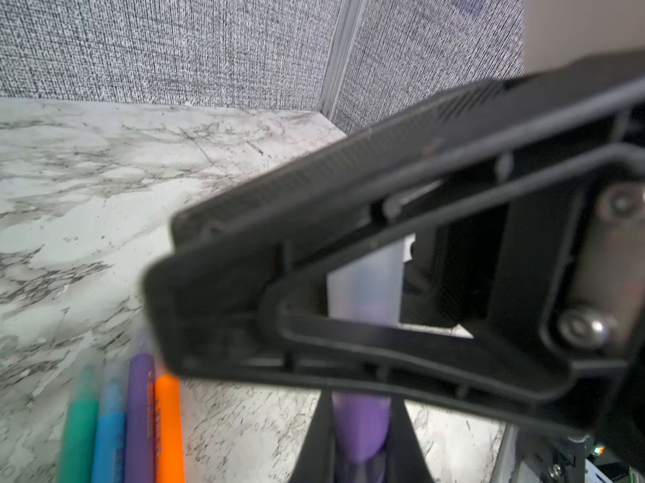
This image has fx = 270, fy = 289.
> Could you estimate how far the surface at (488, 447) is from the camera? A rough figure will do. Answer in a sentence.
In camera coordinates, the surface at (488, 447) has a depth of 26 cm.
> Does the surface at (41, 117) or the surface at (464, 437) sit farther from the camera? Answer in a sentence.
Of the surface at (41, 117) and the surface at (464, 437), the more remote from the camera is the surface at (41, 117).
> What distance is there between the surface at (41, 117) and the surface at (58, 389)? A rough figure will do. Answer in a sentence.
The estimated distance from the surface at (58, 389) to the surface at (41, 117) is 36 cm.
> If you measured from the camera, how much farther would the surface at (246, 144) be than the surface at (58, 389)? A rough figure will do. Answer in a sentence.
From the viewpoint, the surface at (246, 144) is farther than the surface at (58, 389) by approximately 31 cm.
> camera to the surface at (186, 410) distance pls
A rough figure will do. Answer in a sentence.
In camera coordinates, the surface at (186, 410) has a depth of 22 cm.
